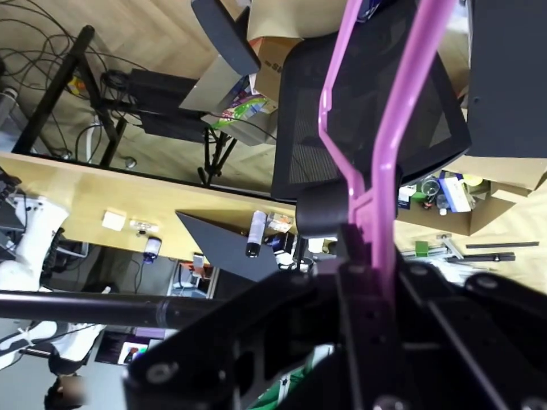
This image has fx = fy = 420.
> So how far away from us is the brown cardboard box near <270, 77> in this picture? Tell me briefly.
About 1.68 m.
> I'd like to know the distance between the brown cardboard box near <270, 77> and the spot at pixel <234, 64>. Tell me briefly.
Estimated: 0.50 m.
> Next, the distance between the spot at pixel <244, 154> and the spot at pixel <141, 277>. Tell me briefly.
approx 2.12 m
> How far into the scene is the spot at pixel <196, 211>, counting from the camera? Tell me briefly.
1.71 m, roughly.
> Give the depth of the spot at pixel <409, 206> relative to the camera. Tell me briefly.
2.34 m.
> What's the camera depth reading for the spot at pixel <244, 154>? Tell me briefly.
Estimated at 2.60 m.
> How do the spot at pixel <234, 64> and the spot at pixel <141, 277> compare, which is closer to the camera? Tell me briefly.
The spot at pixel <234, 64>, it seems.
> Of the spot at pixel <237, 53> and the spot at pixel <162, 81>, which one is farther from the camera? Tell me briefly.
I'd go with the spot at pixel <162, 81>.
